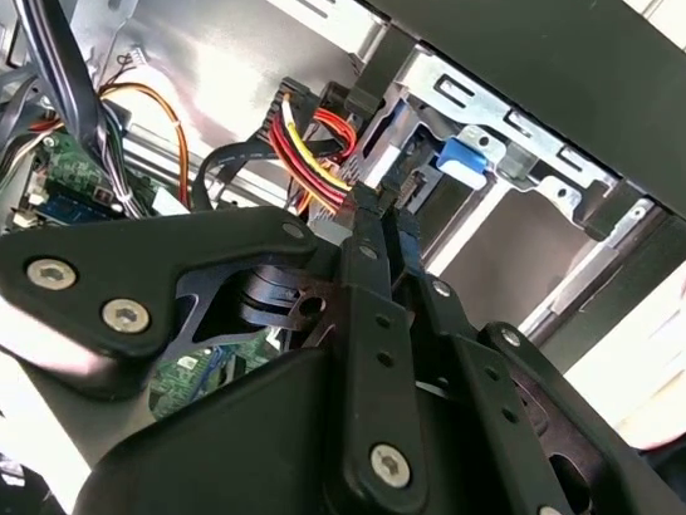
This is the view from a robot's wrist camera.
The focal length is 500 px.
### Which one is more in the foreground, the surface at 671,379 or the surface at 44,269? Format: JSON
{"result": "surface at 44,269"}

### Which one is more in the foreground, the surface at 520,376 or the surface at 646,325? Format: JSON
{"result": "surface at 520,376"}

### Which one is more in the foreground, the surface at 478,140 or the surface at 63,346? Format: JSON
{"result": "surface at 63,346"}

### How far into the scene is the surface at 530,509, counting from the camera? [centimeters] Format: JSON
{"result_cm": 6.5}

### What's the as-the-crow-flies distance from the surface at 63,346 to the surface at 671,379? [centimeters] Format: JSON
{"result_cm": 52.4}

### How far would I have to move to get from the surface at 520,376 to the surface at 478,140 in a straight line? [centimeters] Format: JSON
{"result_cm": 8.4}

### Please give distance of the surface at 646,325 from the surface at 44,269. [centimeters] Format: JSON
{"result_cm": 45.9}

